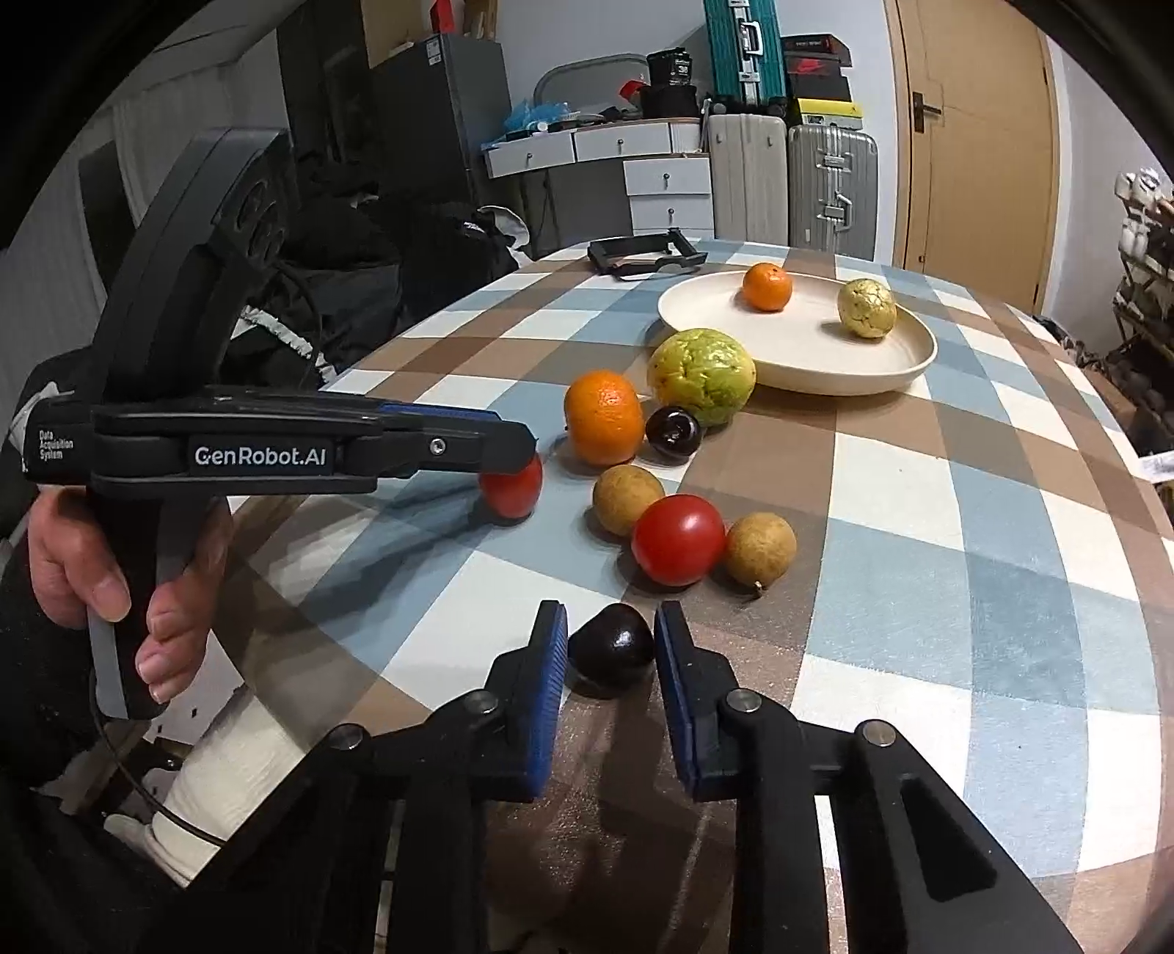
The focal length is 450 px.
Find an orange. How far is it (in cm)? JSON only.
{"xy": [601, 405], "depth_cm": 18.8}
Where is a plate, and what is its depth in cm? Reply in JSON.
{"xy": [800, 349], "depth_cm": 28.0}
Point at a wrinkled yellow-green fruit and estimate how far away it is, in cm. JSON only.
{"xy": [866, 306], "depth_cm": 26.4}
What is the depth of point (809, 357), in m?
0.272
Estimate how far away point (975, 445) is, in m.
0.197
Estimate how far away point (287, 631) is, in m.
0.159
